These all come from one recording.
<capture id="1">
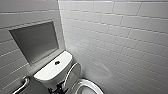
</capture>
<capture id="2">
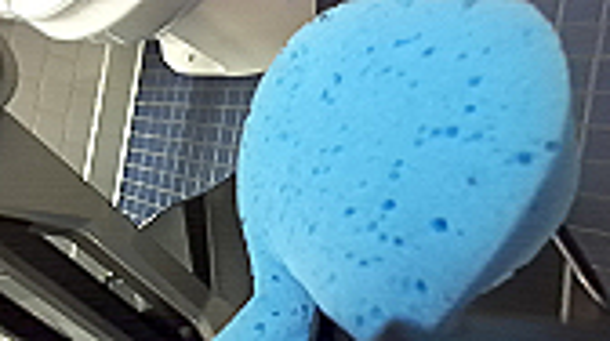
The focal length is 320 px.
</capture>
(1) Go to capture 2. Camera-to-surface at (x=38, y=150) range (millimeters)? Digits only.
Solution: 231
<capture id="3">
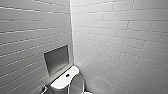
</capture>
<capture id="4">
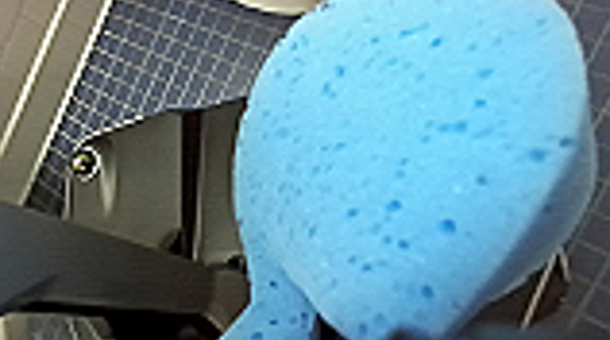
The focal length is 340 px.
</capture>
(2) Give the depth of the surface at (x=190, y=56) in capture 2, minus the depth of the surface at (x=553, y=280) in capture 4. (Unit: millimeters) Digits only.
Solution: 523
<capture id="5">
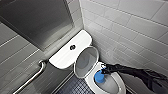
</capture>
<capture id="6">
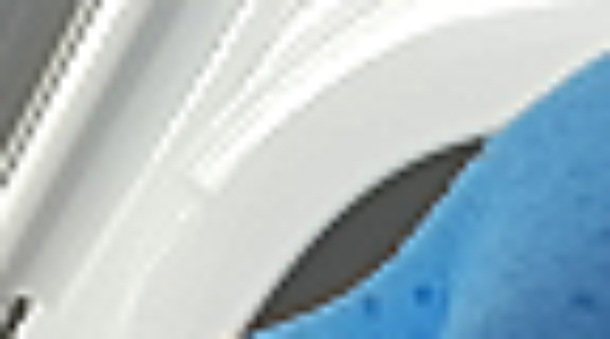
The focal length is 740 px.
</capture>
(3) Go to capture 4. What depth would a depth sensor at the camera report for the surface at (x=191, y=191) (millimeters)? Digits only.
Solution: 497
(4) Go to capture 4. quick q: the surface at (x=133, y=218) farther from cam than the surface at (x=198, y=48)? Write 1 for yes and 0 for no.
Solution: 0
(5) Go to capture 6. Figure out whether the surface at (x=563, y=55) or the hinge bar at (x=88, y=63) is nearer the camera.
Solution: surface at (x=563, y=55)
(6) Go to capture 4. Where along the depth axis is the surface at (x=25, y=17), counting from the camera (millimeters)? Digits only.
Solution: 746
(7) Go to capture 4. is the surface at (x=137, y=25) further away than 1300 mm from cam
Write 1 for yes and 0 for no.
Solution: 0
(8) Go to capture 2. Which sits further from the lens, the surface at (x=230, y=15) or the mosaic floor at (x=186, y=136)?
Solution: mosaic floor at (x=186, y=136)
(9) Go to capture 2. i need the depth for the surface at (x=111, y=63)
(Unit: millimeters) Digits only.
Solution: 950
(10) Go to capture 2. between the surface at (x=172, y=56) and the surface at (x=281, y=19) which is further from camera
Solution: surface at (x=172, y=56)
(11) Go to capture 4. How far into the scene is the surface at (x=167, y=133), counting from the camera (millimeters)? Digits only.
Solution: 510
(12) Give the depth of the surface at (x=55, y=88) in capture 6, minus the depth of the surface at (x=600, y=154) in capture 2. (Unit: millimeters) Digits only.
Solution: -264
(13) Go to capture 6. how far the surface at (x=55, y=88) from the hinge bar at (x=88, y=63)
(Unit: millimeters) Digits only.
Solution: 14
